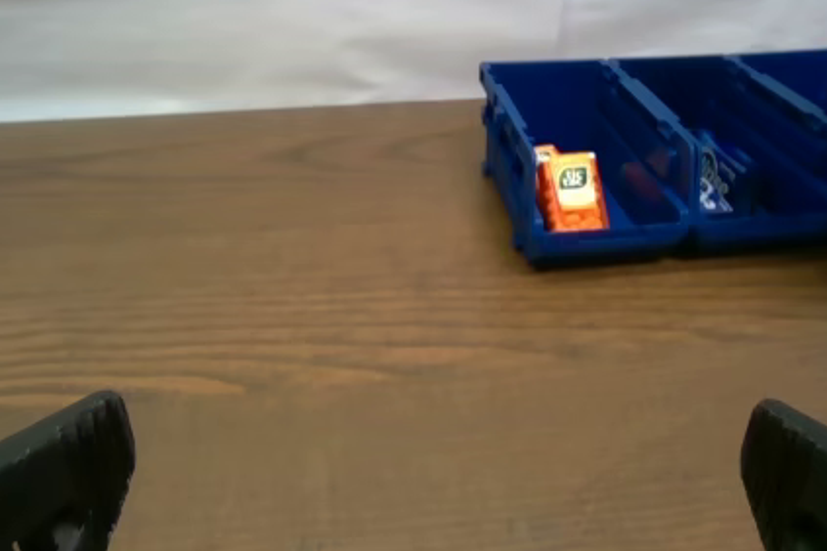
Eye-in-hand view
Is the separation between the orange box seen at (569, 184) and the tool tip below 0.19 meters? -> no
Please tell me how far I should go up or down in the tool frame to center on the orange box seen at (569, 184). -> down by 0.095 meters
